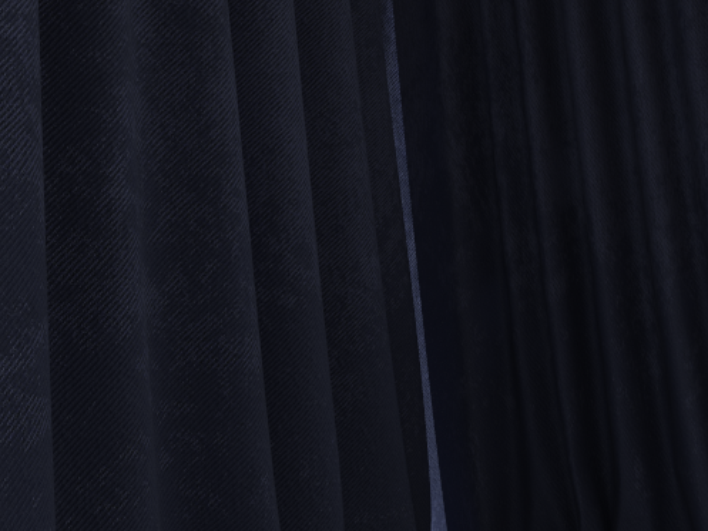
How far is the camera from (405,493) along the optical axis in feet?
5.79

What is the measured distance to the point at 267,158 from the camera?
1.49 meters

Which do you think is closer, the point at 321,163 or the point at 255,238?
the point at 255,238

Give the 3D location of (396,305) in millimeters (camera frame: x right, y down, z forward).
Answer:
(64, 58, 1894)

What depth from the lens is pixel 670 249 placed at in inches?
70.8

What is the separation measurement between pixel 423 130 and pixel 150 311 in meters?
0.77

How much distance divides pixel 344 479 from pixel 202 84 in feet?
2.08

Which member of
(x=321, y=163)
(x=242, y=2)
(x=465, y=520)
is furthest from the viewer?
(x=465, y=520)

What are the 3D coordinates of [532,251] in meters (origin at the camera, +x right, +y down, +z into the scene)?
(0.27, -0.02, 1.94)

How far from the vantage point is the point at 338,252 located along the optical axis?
169 cm

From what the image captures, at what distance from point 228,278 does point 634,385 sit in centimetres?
76

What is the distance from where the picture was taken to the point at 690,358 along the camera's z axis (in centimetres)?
181

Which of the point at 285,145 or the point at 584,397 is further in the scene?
the point at 584,397

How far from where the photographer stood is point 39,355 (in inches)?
42.4

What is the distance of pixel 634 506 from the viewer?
1.85 meters

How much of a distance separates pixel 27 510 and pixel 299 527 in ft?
1.72

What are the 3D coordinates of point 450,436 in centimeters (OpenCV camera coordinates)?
(15, 26, 200)

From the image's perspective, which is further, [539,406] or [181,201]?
[539,406]

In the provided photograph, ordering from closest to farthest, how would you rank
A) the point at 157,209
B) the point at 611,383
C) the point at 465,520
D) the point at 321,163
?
1. the point at 157,209
2. the point at 321,163
3. the point at 611,383
4. the point at 465,520

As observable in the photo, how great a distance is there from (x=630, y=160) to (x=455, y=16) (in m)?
0.35

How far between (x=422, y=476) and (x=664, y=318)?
0.44 meters

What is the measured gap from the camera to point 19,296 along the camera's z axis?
1.06 meters

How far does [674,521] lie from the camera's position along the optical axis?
1.91m
